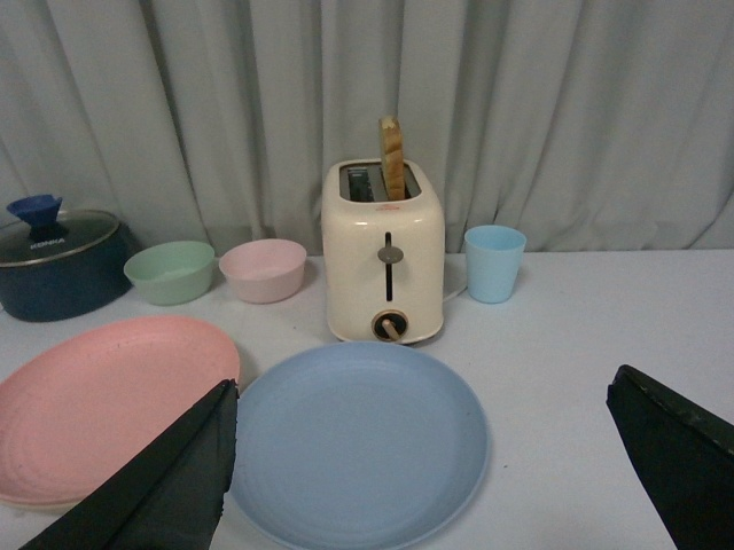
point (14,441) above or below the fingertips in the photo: below
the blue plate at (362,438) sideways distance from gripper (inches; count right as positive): -0.5
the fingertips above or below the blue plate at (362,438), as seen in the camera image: above
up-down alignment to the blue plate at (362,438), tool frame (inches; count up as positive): -10.2
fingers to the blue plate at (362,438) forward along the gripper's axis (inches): 8.2
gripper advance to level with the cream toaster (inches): 13.0
